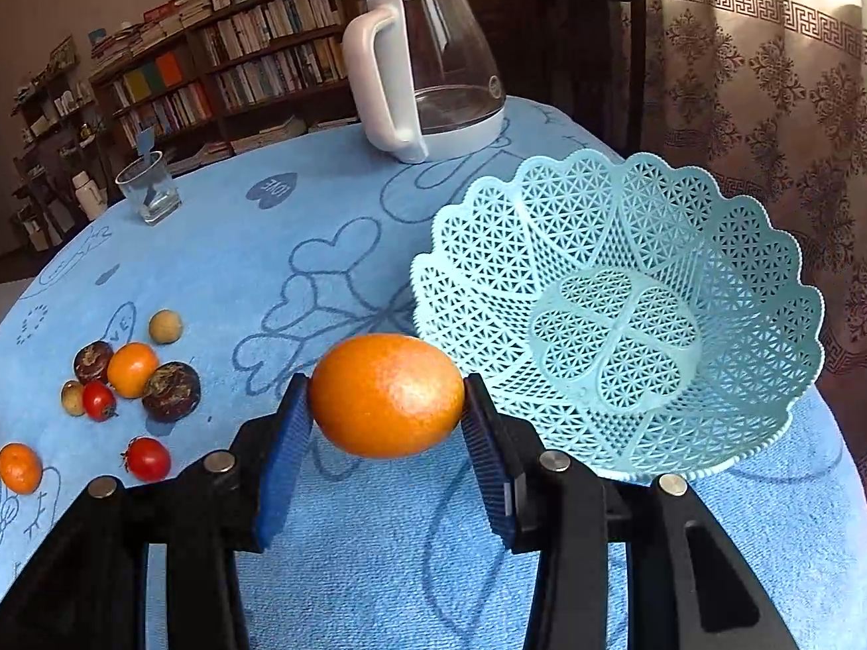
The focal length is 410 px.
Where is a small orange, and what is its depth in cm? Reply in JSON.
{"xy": [386, 393], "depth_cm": 10.3}
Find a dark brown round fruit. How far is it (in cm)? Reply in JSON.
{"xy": [172, 391], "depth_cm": 22.0}
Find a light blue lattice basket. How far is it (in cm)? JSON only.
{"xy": [632, 310], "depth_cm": 20.2}
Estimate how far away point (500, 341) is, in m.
0.206
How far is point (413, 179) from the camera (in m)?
0.368
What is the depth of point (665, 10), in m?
0.634
